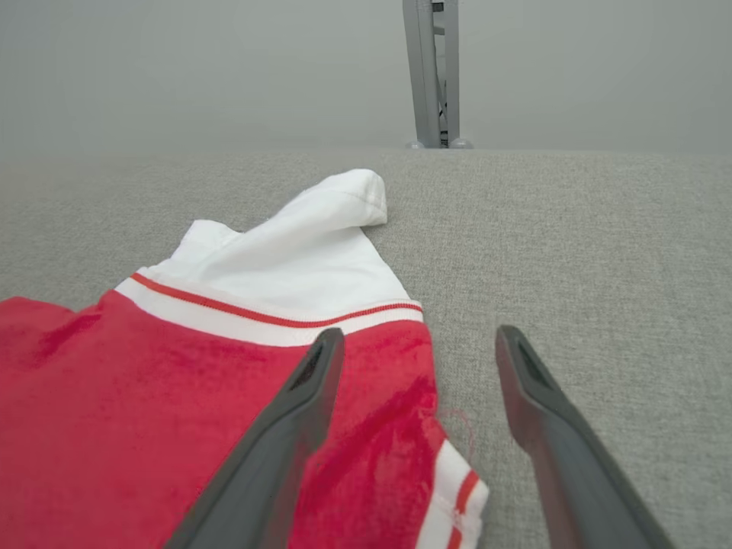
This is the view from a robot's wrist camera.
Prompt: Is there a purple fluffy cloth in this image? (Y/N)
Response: N.

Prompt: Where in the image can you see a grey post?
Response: (431, 75)

